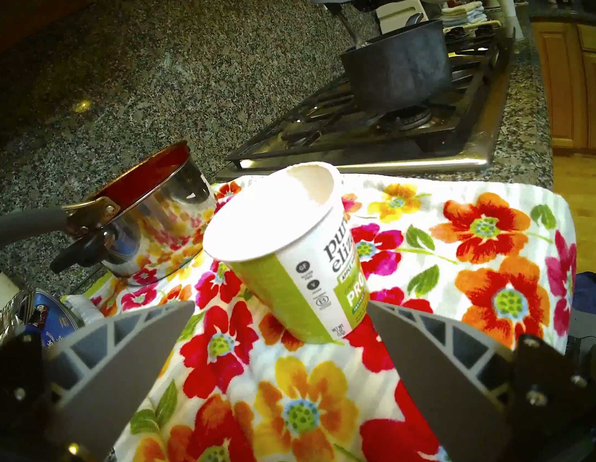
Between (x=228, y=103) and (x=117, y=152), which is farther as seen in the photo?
(x=228, y=103)

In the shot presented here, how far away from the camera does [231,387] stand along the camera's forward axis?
169 millimetres

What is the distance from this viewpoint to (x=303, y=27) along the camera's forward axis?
2.578ft

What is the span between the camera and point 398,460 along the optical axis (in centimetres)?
10.6

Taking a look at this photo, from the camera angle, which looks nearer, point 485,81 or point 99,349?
point 99,349

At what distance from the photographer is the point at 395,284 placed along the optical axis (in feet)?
0.616

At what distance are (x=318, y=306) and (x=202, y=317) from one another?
0.143m

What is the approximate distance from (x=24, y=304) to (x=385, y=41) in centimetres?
49.6

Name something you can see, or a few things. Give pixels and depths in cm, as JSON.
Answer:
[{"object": "paper cup", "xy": [282, 240], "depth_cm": 11.9}, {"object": "floral towel", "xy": [423, 263], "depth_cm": 19.1}, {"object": "pot", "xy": [398, 68], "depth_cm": 30.8}]

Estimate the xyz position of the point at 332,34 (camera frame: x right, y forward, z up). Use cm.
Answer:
(13.1, 88.7, 69.7)

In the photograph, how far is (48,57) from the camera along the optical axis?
0.362m

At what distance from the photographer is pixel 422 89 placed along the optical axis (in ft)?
1.045

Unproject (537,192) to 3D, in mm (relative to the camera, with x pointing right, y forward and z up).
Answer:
(193, 193, 31)

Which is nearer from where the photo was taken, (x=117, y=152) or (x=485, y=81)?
(x=485, y=81)

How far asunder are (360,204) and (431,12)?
126.2cm

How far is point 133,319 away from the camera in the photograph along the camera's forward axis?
0.264 feet

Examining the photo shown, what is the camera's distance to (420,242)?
207 millimetres

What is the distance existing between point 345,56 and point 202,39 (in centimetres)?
42.7
